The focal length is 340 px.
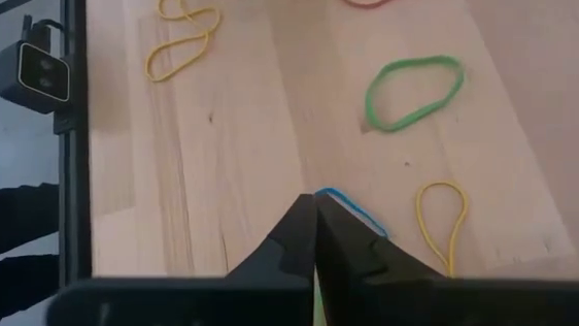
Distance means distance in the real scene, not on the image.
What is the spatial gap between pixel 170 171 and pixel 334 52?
15.7cm

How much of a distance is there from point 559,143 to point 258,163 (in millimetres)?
189

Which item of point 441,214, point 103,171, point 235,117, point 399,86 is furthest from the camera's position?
point 103,171

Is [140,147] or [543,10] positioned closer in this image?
[543,10]

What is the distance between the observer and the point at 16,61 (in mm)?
259

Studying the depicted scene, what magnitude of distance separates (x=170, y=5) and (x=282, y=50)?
0.127 m

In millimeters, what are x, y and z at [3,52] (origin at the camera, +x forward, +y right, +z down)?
(265, -234, -91)

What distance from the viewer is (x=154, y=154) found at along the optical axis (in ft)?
0.889

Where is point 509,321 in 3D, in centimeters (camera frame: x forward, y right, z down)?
(3.6, 2.3, 1.7)

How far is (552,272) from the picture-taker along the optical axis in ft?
0.607

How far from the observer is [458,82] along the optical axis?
0.222 metres

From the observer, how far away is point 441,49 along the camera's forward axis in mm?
231

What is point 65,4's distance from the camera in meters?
0.342

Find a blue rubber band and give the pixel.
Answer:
(352, 212)

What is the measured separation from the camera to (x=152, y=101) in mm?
284

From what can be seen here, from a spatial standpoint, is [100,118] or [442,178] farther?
[100,118]

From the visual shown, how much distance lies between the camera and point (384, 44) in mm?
242

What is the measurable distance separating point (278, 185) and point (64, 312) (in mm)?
204
